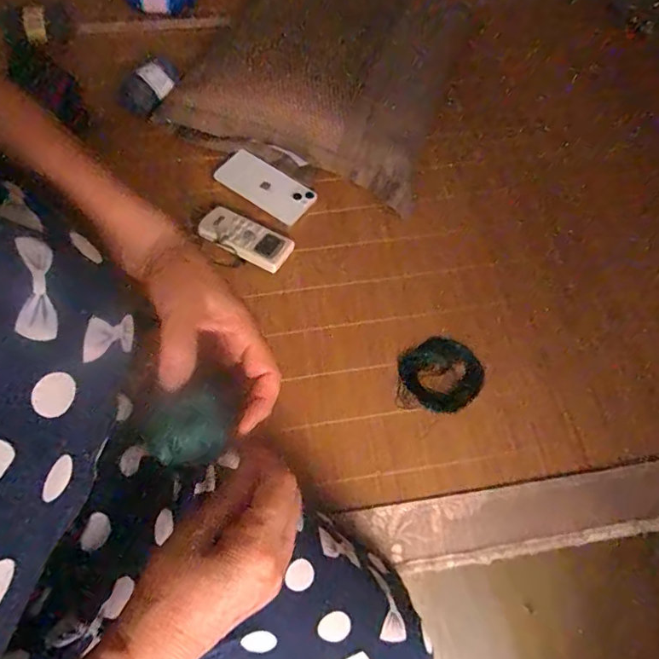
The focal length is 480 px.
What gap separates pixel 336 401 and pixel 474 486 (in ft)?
0.566

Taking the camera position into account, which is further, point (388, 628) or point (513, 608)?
point (513, 608)

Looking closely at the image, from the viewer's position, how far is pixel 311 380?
57.1cm

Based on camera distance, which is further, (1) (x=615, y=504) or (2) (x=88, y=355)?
(1) (x=615, y=504)

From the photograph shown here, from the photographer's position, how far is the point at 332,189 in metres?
0.715

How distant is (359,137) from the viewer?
67.9 cm

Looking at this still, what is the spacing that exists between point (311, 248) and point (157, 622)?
49.4cm

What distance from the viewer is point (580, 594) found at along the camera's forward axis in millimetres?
897

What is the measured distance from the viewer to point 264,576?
0.257 meters

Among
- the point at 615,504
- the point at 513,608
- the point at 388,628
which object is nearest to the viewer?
the point at 388,628

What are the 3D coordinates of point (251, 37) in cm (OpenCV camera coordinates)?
(-13.0, -48.7, 77.4)

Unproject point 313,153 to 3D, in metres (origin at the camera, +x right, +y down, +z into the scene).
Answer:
(-0.025, -0.264, 0.706)

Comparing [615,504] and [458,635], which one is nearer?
[615,504]

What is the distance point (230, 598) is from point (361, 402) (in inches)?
12.86

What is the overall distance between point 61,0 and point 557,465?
1.064 metres

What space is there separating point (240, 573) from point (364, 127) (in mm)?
596

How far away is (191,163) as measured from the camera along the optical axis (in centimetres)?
69.0

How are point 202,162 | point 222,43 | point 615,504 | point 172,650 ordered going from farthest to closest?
point 222,43, point 202,162, point 615,504, point 172,650

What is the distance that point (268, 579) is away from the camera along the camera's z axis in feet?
0.844

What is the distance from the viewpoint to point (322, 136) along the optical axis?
0.694m

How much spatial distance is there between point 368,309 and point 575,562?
66.8 centimetres

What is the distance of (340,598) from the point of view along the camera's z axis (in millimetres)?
395

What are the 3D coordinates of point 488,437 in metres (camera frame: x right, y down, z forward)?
(0.177, 0.120, 0.552)
